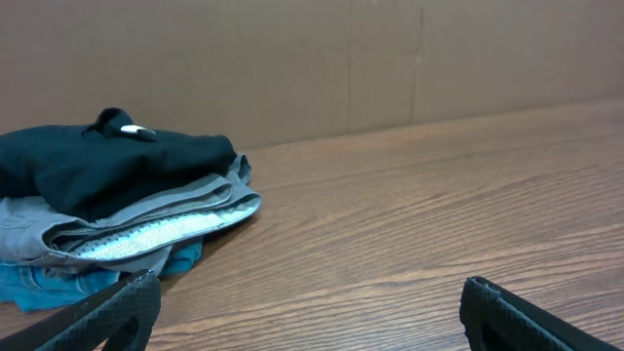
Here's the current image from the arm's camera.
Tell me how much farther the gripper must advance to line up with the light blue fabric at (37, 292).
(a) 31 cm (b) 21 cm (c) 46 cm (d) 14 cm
d

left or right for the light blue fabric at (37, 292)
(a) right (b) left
b

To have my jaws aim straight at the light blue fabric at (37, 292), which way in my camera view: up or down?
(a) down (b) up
a

